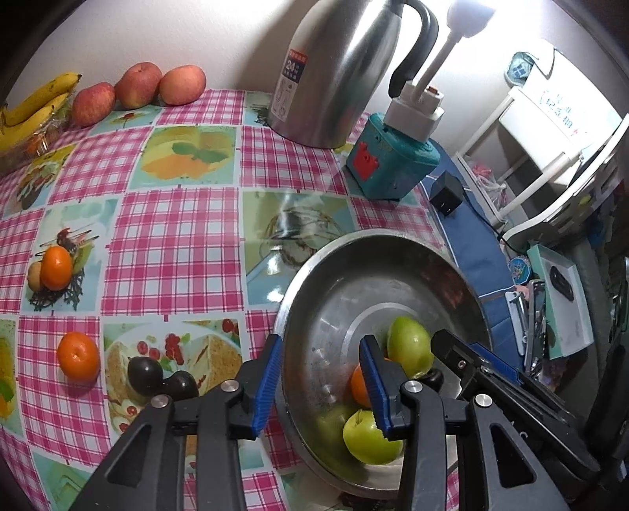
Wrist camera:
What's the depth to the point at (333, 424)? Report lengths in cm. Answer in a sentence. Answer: The range from the camera to the point at (333, 424) is 15.9cm.
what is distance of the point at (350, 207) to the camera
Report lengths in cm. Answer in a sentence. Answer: Seen from the camera, the point at (350, 207) lies at a depth of 25.8cm.
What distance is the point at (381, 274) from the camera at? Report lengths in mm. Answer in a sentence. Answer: From where the picture was taken, the point at (381, 274) is about 228mm away.
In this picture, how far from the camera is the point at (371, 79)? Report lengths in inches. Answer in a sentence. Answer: In this image, the depth of the point at (371, 79) is roughly 8.2in.
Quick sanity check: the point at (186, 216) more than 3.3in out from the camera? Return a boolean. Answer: true
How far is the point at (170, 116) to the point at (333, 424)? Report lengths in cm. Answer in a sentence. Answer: Going straight from the point at (170, 116) to the point at (333, 424) covers 40.2cm.
